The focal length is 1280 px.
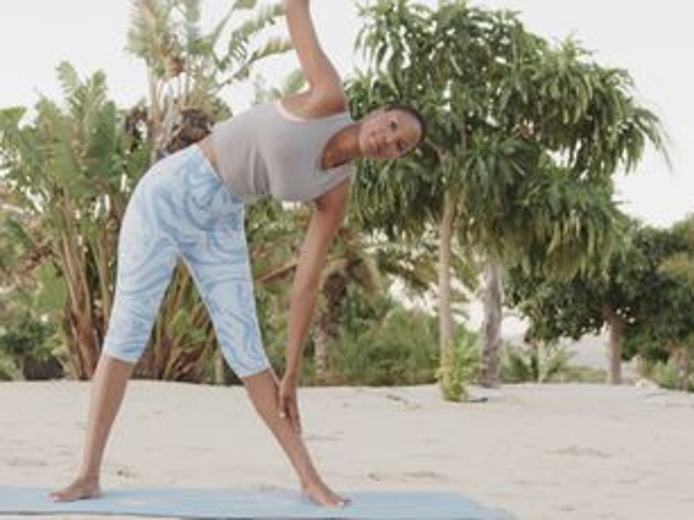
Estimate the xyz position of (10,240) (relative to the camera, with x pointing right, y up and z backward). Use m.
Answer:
(-3.39, 0.20, -12.72)

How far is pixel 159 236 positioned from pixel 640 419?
6.44 meters

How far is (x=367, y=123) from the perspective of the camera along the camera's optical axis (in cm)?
421

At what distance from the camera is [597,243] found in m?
13.7

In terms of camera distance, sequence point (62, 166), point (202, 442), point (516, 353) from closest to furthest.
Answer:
point (202, 442), point (62, 166), point (516, 353)

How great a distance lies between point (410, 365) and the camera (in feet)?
52.1

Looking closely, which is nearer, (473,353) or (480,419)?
(480,419)

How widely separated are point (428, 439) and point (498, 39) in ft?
22.3

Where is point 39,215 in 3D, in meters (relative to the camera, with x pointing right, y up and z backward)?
(-3.01, 0.44, -12.39)

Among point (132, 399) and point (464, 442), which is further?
point (132, 399)

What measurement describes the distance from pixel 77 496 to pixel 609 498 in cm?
212

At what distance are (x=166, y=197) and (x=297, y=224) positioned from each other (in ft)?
28.4

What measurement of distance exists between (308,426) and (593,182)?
6.21m

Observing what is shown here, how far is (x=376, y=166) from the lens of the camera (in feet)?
42.5

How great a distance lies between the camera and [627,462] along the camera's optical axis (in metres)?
6.77

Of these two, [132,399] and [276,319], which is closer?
[132,399]

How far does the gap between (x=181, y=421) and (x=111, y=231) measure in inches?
166

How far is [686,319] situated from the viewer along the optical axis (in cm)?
3075

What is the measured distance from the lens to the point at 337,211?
447 cm

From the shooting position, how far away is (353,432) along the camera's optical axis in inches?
320

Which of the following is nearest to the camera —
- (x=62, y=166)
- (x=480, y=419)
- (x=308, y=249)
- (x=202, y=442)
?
(x=308, y=249)

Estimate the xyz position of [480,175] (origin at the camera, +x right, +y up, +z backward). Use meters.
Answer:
(1.29, 0.82, -12.74)

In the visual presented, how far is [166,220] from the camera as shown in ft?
14.6
